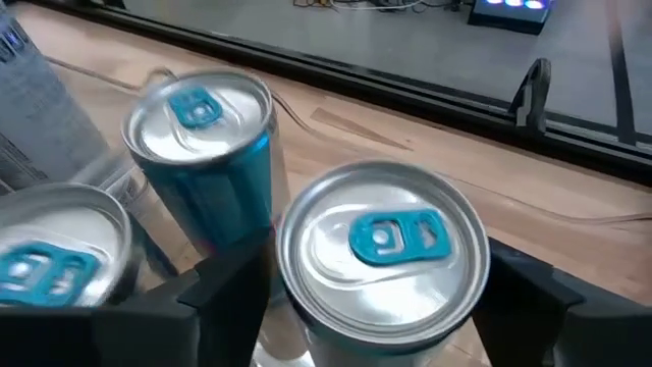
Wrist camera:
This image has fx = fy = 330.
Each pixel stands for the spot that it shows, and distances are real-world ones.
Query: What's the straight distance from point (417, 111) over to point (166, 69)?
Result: Around 29.0 cm.
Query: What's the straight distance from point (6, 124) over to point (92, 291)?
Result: Around 14.2 cm.
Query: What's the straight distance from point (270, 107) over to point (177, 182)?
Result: Around 4.0 cm.
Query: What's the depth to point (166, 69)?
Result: 38.6 cm, roughly.
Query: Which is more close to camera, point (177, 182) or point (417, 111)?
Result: Pretty sure it's point (177, 182).
